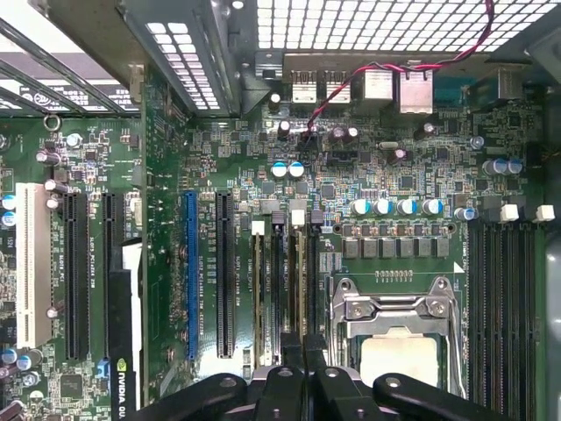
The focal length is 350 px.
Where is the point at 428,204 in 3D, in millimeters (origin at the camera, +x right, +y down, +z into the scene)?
(83, -6, 192)

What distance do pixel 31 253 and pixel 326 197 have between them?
159 mm

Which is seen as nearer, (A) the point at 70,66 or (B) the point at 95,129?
(A) the point at 70,66

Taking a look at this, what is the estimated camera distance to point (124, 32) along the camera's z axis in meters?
0.104

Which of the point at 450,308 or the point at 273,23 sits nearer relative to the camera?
the point at 273,23

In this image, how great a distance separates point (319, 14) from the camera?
0.131 metres

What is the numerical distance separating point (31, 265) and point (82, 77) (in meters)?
0.101

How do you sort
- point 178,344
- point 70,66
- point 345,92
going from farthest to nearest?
1. point 345,92
2. point 178,344
3. point 70,66

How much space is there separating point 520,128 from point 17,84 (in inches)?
10.31

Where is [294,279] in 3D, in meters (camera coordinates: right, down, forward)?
(0.009, 0.035, 0.192)

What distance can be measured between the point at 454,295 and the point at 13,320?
0.247 meters

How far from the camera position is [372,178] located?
0.651 feet

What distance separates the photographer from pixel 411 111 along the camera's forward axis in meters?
0.170

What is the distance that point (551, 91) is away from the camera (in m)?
0.198

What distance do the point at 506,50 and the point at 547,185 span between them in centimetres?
8.8

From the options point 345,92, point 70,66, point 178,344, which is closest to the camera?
point 70,66

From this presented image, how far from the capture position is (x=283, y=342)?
0.481 feet

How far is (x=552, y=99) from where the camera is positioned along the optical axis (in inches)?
7.77

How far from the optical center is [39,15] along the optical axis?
9.8 centimetres

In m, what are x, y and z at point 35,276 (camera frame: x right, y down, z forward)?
(-0.126, 0.032, 0.178)

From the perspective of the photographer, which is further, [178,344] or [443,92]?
[443,92]

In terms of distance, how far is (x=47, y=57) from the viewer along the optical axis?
12.3 centimetres

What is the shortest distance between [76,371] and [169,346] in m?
0.085
